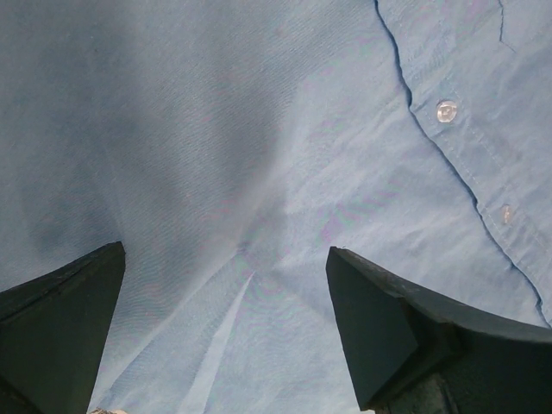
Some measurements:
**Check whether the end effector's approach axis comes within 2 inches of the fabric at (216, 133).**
yes

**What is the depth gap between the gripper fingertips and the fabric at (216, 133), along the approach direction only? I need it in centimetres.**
It's 5.7 centimetres.

